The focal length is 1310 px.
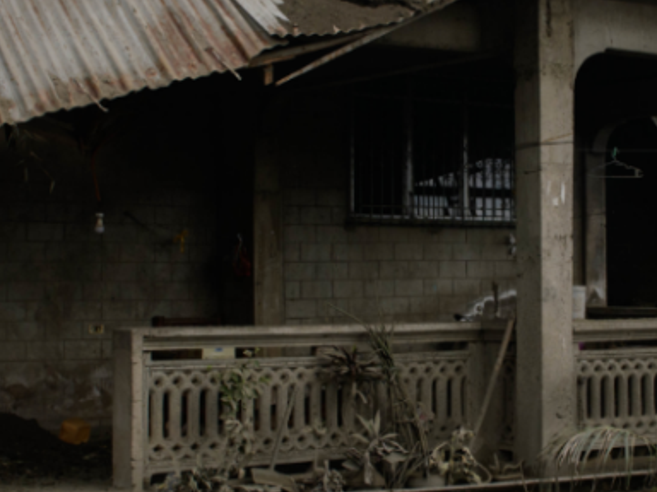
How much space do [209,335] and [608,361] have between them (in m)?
2.84

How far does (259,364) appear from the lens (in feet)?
27.2

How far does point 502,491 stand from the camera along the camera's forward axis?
8.52 metres

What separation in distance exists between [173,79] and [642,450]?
4.42 meters

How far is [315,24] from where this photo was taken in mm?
7909

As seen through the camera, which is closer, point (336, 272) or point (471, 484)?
point (471, 484)

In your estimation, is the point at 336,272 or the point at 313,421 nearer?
the point at 313,421

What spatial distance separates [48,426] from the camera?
34.5ft

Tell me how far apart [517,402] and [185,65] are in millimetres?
3298

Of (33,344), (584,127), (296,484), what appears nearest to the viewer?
(296,484)

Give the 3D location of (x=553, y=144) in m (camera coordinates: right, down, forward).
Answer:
(1.51, -0.68, 8.66)

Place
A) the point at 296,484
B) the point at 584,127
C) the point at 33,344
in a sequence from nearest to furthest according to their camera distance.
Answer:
1. the point at 296,484
2. the point at 33,344
3. the point at 584,127

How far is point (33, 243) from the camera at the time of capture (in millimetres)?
10468

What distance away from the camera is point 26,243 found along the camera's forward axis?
1044 centimetres

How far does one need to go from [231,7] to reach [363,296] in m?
4.04

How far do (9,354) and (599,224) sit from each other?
5.89m

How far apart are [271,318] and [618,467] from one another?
3334 mm

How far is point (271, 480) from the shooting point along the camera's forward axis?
8.22m

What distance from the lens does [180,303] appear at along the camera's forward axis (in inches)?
439

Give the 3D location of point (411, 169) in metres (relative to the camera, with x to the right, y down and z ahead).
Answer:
(0.75, -0.69, 11.75)

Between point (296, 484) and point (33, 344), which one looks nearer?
point (296, 484)

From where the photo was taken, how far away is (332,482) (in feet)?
27.3

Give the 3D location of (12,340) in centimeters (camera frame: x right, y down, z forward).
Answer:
(-241, 73, 1040)
